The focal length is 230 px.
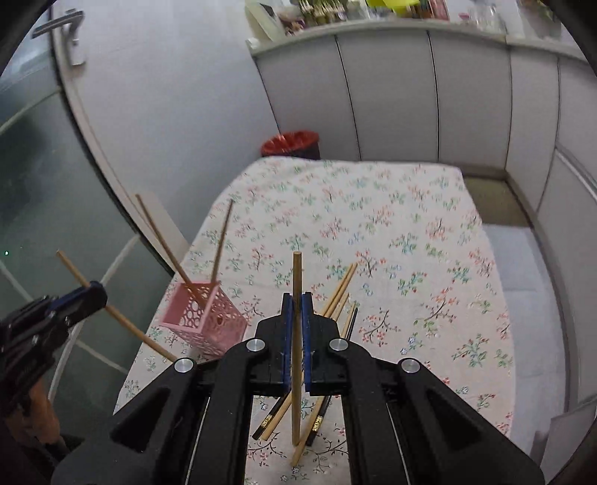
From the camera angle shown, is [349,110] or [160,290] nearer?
[160,290]

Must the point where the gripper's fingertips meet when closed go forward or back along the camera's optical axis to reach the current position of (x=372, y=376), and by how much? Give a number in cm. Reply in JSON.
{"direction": "back", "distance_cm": 6.9}

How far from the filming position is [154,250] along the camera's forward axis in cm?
41.5

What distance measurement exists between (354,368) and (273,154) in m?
0.900

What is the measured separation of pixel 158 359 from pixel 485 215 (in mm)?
1137

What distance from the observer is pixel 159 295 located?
0.440 m

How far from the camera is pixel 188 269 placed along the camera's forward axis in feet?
1.477

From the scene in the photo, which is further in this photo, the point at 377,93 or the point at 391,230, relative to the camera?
the point at 377,93

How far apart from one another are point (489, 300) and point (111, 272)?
0.624 m

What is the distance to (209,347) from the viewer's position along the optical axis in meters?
0.267

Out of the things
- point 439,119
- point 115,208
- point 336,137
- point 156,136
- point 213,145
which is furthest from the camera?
point 336,137

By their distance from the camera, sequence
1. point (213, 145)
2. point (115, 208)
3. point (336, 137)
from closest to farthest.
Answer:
point (115, 208), point (213, 145), point (336, 137)

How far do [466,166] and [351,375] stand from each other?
3.963 ft

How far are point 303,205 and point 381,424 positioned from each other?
481 mm

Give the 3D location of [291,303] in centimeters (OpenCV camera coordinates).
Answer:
(-0.3, 2.9, 10.8)

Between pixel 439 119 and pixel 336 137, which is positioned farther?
pixel 336 137

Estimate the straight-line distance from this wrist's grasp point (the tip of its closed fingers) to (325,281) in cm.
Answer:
22.9

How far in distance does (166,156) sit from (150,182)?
0.313ft

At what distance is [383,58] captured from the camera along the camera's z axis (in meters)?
0.662

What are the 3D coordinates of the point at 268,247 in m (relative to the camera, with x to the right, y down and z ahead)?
(-0.058, 0.007, 0.442)

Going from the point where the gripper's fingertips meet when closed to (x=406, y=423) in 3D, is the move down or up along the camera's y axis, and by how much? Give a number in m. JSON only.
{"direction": "down", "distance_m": 0.016}

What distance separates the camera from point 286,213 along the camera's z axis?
1.645 ft

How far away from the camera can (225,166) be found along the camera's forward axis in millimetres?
773

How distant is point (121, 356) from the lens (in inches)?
12.37

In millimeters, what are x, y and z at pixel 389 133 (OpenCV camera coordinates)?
(418, -507, 908)

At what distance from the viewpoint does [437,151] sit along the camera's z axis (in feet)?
2.875

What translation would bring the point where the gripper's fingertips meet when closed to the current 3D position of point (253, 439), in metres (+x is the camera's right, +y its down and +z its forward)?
(-0.055, 0.201, 0.070)
